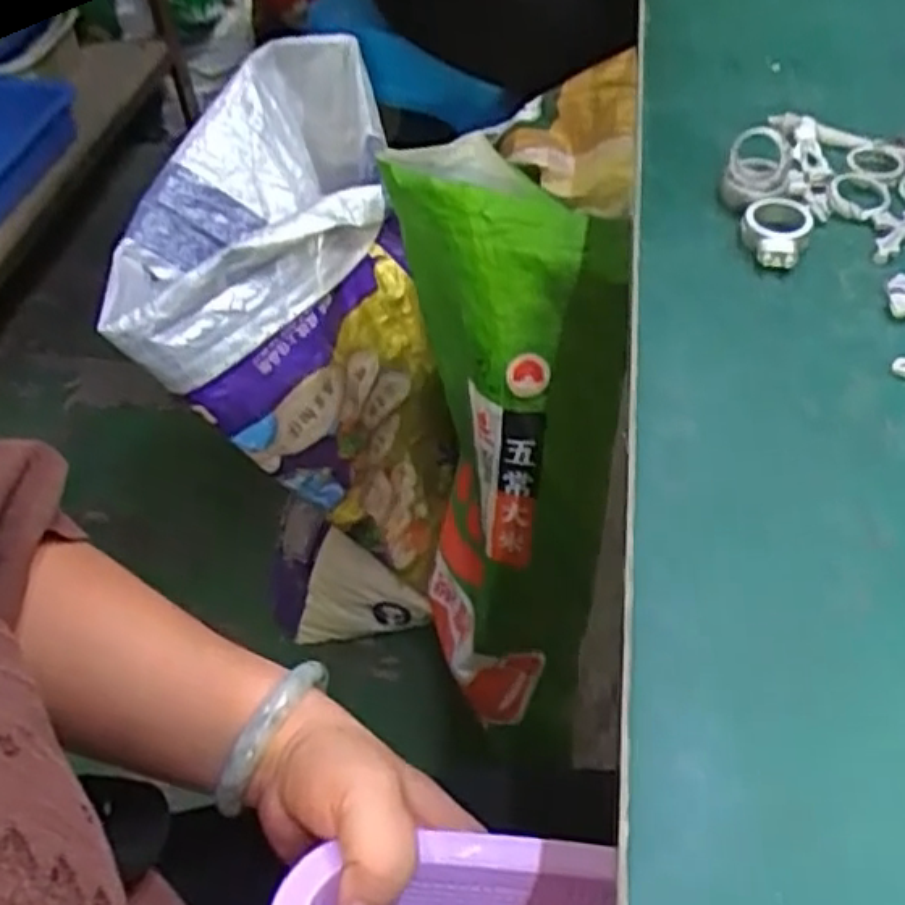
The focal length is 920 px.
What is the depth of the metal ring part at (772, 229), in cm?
35.9
